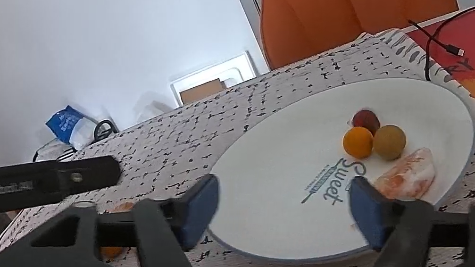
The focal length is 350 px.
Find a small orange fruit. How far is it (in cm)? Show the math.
Position in the image: (357, 143)
Endpoints: (342, 142), (372, 142)
Size in pixels = 372 - 342 = 30 px
True size ≈ 2.4 cm
Depth = focal length · true size / size in pixels = 350 · 2.4 / 30 = 28.0 cm
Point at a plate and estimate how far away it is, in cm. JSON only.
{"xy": [286, 174], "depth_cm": 29.4}
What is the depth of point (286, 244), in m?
0.215
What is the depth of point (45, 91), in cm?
188.6
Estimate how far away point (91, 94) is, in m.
1.898
